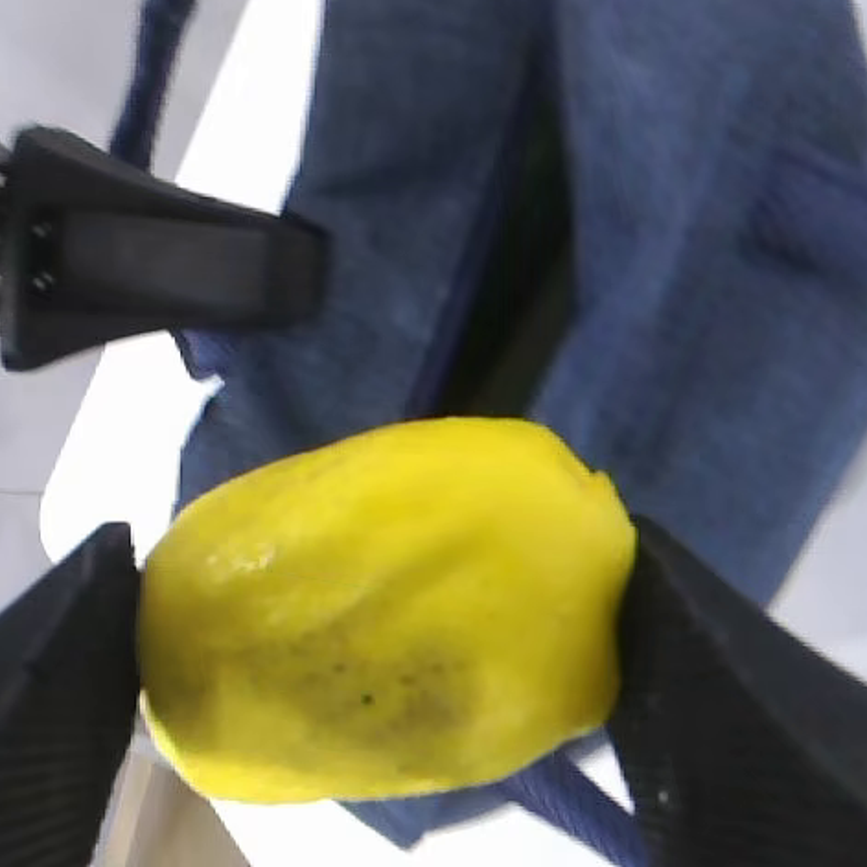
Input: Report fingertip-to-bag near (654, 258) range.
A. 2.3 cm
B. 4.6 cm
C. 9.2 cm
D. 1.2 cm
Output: C. 9.2 cm
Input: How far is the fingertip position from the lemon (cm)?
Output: 2.1 cm.
